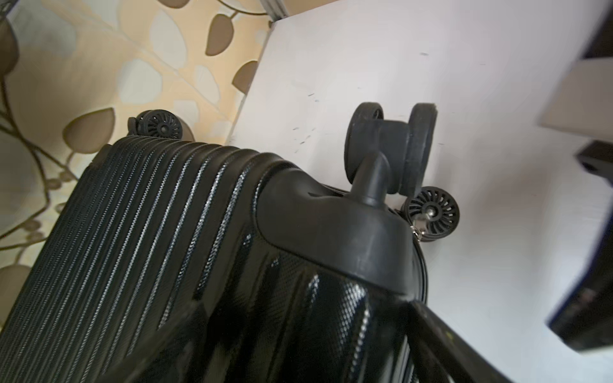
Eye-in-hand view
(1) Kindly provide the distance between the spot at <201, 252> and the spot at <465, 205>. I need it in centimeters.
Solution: 26.7cm.
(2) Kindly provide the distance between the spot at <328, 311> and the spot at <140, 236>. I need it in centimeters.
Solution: 12.1cm.
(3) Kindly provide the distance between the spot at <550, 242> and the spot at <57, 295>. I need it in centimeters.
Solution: 40.3cm.
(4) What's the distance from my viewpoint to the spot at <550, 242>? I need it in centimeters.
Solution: 20.0cm.
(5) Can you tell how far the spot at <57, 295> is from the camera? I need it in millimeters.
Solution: 146mm.
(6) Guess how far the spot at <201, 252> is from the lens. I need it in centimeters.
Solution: 10.4cm.
